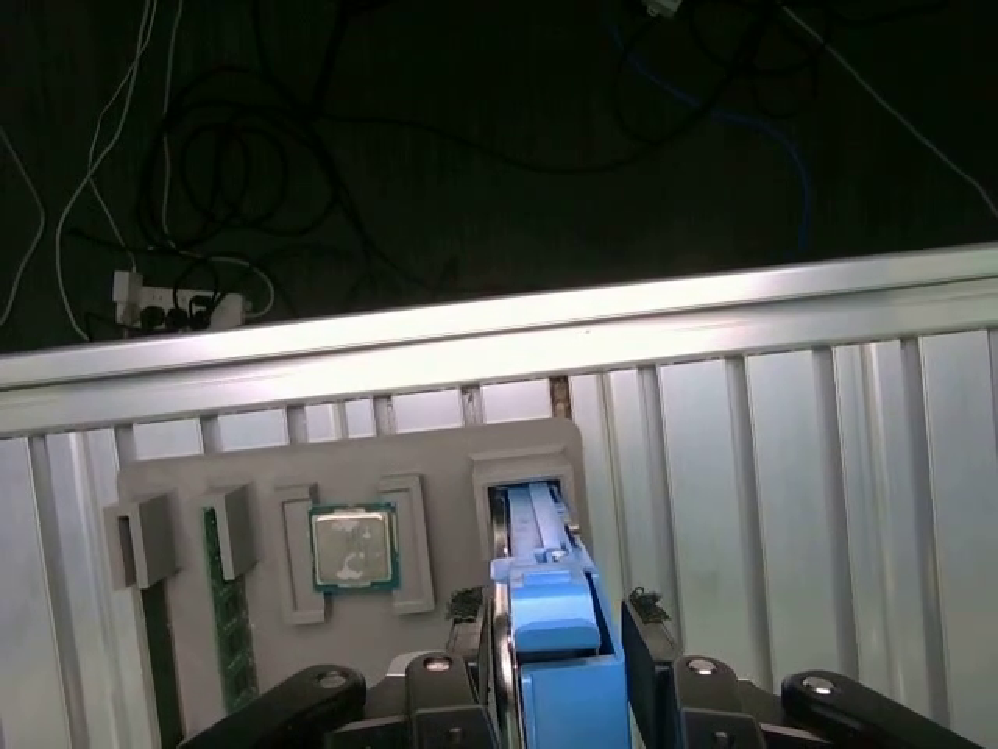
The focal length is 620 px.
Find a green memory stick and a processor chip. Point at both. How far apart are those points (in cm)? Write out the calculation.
Green memory stick: pixel (226, 617), depth ≈ 25.4 cm
Processor chip: pixel (354, 546), depth ≈ 25.9 cm
Gap in the image plane ≈ 5.9 cm
Depth gap = 25.9 - 25.4 = 0.5 cm
Distance = √(gap in the image plane² + depth gap²) = √(5.9² + 0.5²) = 5.9 cm
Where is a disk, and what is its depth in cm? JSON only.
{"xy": [557, 626], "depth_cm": 12.6}
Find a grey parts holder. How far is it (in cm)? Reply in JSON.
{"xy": [454, 470], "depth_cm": 27.0}
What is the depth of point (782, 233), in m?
1.10
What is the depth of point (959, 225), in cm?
109.9
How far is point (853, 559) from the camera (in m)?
0.28
